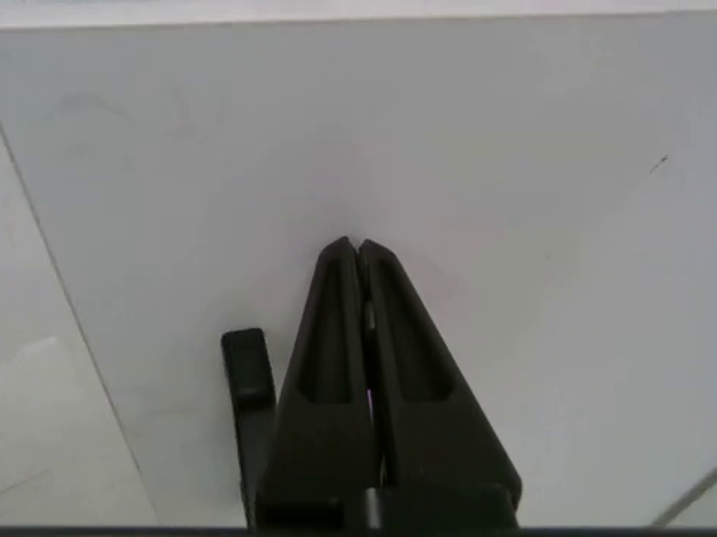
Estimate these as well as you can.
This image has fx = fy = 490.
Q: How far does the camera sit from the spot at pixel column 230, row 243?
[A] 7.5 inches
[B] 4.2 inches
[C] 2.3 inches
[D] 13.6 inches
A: [B] 4.2 inches
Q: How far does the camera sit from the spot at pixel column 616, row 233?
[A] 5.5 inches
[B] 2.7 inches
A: [A] 5.5 inches
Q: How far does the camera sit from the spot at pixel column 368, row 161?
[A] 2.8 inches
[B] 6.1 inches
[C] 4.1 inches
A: [C] 4.1 inches
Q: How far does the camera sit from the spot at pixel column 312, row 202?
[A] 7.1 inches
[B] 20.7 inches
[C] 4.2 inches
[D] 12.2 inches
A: [C] 4.2 inches
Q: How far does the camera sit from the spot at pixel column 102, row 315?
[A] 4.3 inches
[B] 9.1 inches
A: [A] 4.3 inches
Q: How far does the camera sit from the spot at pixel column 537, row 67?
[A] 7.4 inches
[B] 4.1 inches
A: [B] 4.1 inches
